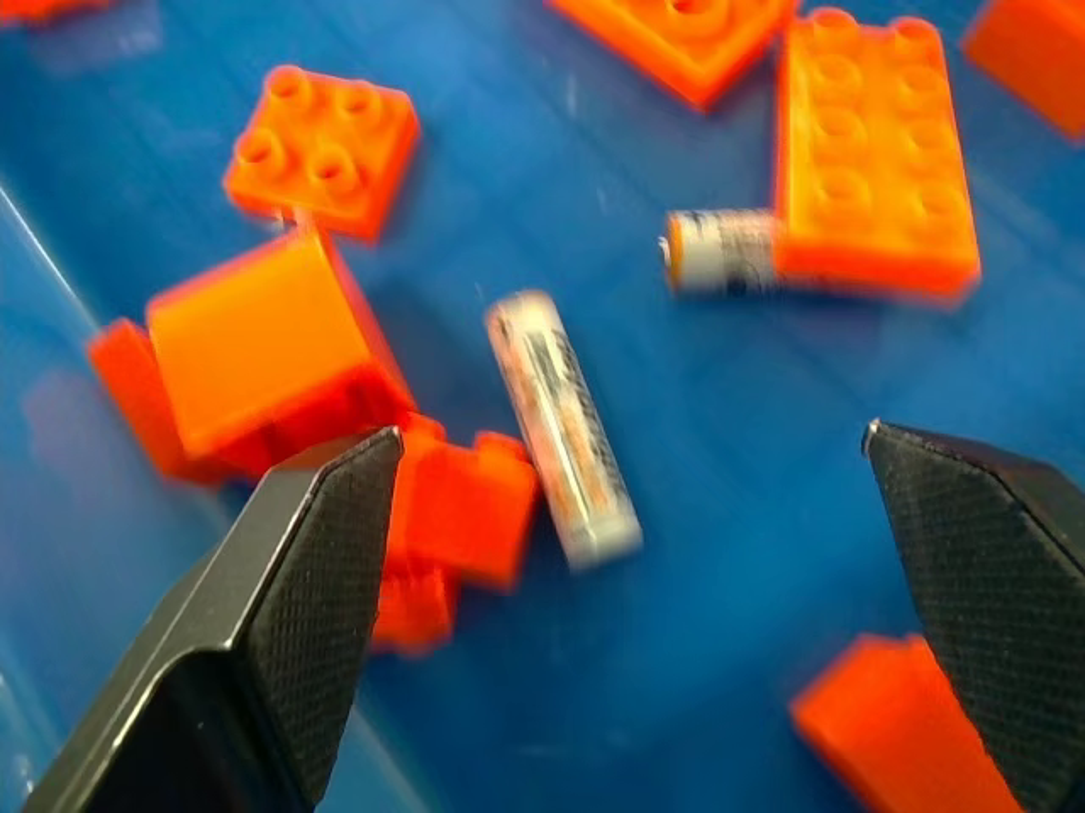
(1) Numbering the items starting from the image's right edge, which gets number 1, the orange block at pixel (326, 148) or the battery at pixel (597, 524)?
Solution: the battery
(2) Putting the battery at pixel (597, 524) and the orange block at pixel (326, 148) in a lunchbox without changing their sideways order in the image, on which side does the battery at pixel (597, 524) end up: left or right?
Solution: right
